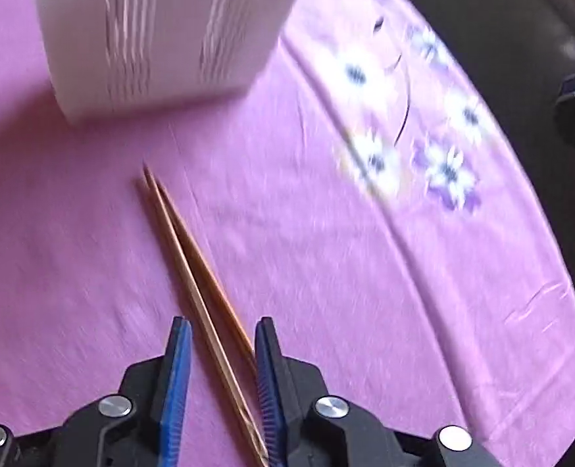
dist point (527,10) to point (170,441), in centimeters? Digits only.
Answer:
86.2
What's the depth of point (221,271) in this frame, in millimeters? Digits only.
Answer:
212
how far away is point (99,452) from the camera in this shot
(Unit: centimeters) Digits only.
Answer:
5.9
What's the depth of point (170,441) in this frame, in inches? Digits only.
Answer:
2.7
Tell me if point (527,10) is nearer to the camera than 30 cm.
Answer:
Nope.
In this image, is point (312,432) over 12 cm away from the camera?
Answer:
Nope.
